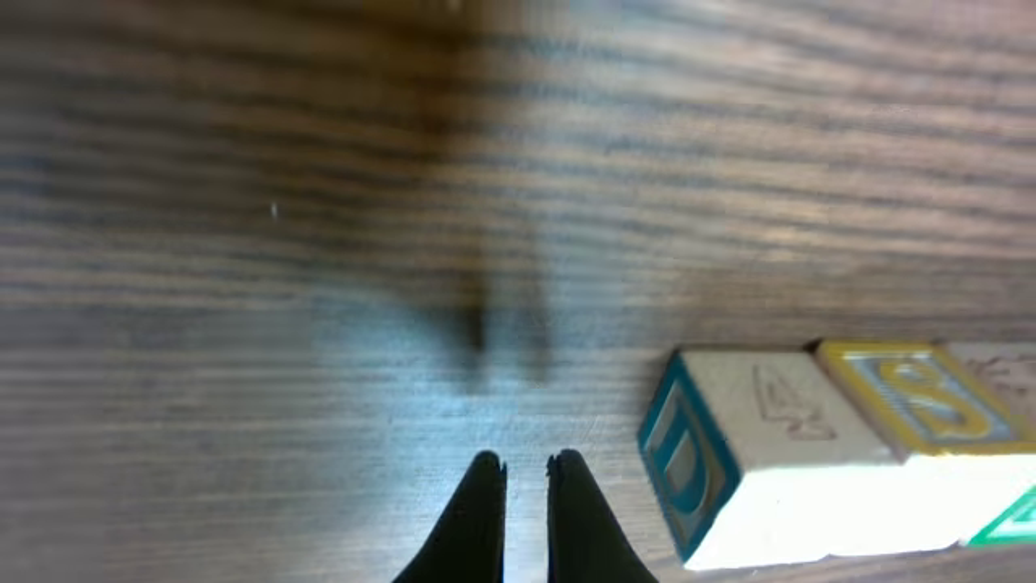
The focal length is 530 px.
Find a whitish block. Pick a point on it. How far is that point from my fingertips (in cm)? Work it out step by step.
Where the fingertips would meet: pixel (514, 478), depth ≈ 9.5 cm
Whitish block: pixel (768, 460), depth ≈ 8.4 cm
Forward = object depth − fingertip depth = 8.4 − 9.5 = -1.1 cm
Right of the fingertips ≈ 4.1 cm
Down from the fingertips ≈ -0.7 cm
Total distance = √(forward² + right² + down²) = √((-1.1)² + 4.1² + (-0.7)²) = 4.3 cm
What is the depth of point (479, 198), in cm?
7.9
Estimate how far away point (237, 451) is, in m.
0.10
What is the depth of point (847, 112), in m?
0.08
